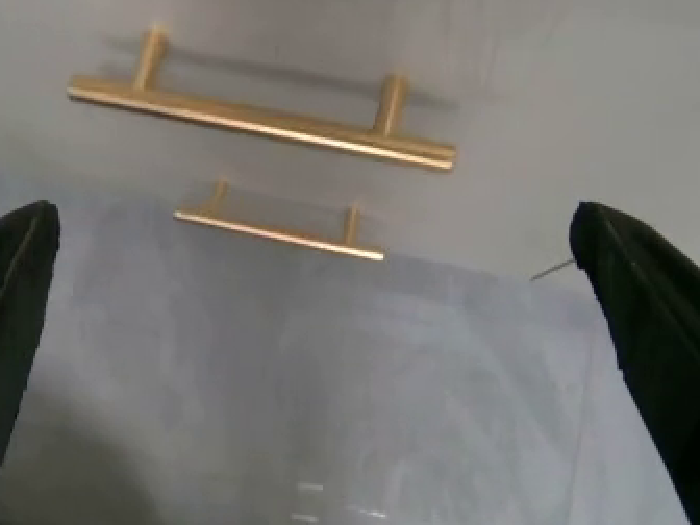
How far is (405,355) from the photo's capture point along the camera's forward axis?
69.5cm

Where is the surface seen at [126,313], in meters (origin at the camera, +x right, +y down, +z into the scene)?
(-0.236, 0.054, 0.698)

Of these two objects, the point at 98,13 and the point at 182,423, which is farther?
the point at 182,423

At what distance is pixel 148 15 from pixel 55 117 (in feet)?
0.592

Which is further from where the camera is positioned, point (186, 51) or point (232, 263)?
point (232, 263)

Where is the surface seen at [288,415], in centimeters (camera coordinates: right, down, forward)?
(-6.2, 15.0, 67.5)

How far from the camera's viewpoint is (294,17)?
0.248 meters

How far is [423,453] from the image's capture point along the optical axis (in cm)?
67.4

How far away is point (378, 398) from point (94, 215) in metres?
0.354

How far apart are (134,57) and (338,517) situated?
50.3 cm

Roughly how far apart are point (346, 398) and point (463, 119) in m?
0.423

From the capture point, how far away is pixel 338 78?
286 millimetres

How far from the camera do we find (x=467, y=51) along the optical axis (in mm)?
251

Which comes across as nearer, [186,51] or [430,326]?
[186,51]

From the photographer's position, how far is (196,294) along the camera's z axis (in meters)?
0.702

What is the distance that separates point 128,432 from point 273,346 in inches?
6.79

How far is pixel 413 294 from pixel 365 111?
411 millimetres

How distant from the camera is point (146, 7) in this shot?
0.256 meters

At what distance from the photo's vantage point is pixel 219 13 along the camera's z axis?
0.252 metres

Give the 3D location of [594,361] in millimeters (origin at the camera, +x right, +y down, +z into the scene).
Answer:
(239, 97, 711)

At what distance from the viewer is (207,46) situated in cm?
27.8
